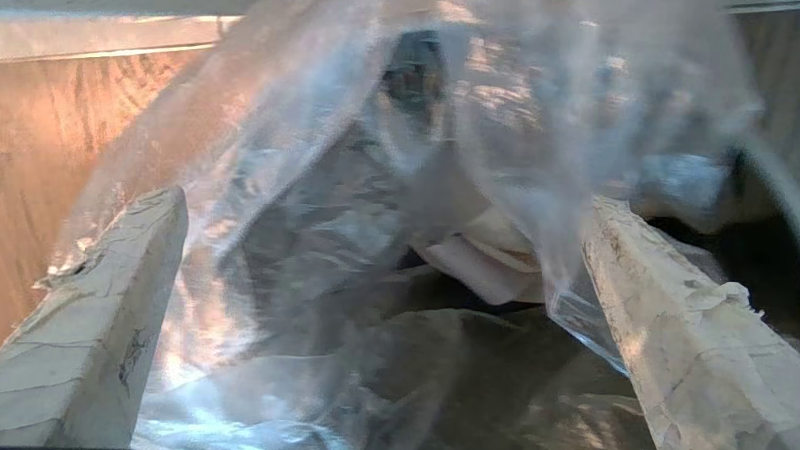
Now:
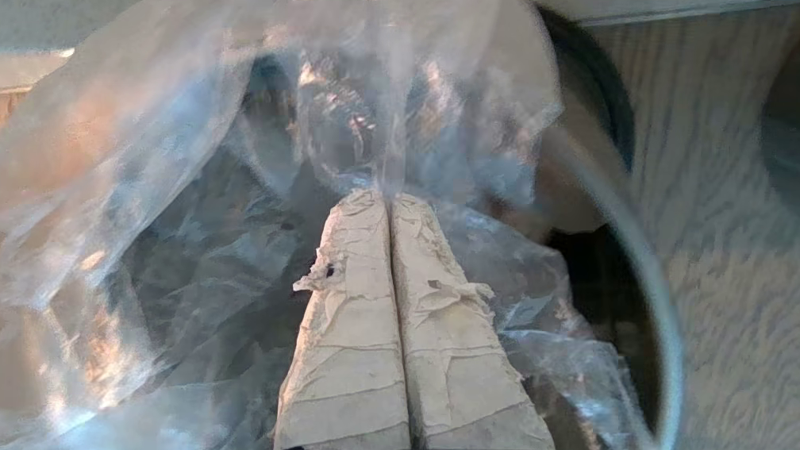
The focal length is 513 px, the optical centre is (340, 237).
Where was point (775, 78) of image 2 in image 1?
out of view
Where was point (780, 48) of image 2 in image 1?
out of view
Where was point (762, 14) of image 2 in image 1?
out of view
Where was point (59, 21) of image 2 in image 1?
out of view
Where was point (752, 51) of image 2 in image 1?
out of view
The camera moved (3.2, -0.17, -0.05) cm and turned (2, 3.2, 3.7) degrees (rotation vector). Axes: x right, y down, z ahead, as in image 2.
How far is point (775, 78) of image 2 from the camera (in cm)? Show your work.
Match in image 1: out of view, so can't triangulate
Depth by eye ≈ 34.4 cm
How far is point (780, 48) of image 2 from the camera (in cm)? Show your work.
Match in image 1: out of view, so can't triangulate
Depth by eye ≈ 34.1 cm
